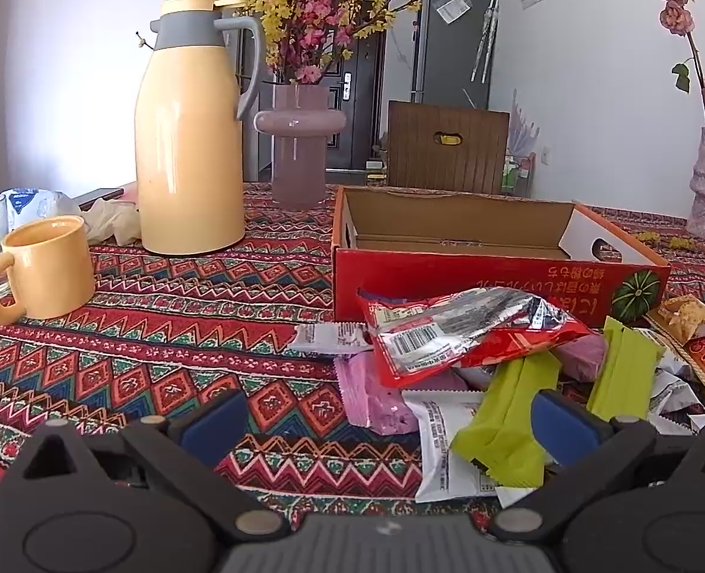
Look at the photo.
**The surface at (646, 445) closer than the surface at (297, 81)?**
Yes.

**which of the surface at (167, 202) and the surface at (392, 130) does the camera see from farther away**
The surface at (392, 130).

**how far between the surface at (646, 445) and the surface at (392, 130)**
1399 mm.

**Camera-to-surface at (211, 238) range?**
515 mm.

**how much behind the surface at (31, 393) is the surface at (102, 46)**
2115 mm.

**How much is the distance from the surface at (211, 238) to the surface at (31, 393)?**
297 mm.

